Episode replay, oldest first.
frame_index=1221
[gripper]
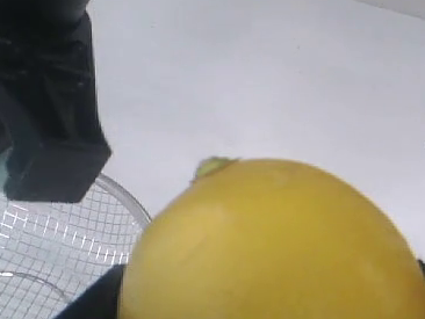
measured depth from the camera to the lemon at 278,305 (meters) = 0.082
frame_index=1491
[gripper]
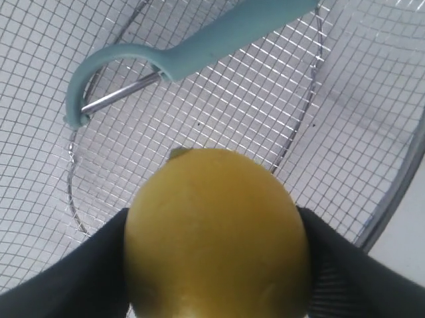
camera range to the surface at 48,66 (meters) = 0.186
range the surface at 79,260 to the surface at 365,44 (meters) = 0.189
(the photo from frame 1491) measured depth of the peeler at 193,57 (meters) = 0.184
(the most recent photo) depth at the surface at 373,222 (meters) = 0.160
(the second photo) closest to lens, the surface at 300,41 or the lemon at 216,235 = lemon at 216,235
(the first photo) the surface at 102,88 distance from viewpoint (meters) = 0.467
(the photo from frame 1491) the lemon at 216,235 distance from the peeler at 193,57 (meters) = 0.124
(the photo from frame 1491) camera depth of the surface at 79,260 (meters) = 0.081
